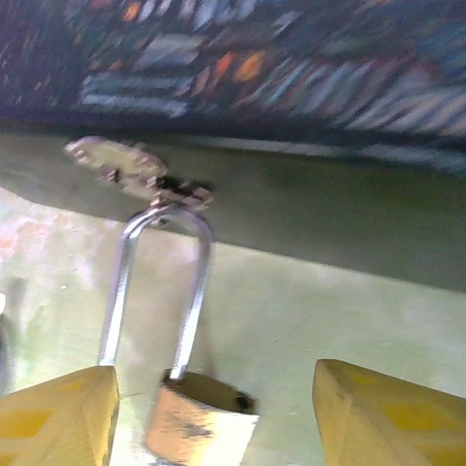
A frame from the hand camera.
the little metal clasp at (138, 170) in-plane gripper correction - Left 2 centimetres, up 5 centimetres
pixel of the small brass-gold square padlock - (201, 419)
